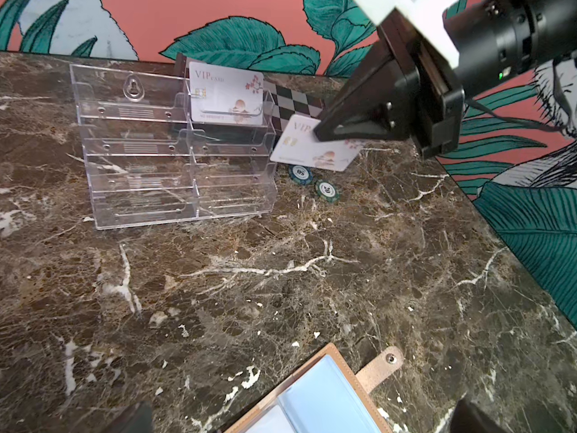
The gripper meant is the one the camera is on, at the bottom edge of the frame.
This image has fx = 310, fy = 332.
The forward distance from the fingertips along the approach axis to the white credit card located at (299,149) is 226 millimetres.
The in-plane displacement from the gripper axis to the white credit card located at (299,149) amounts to 5 millimetres to the right and 34 millimetres up.
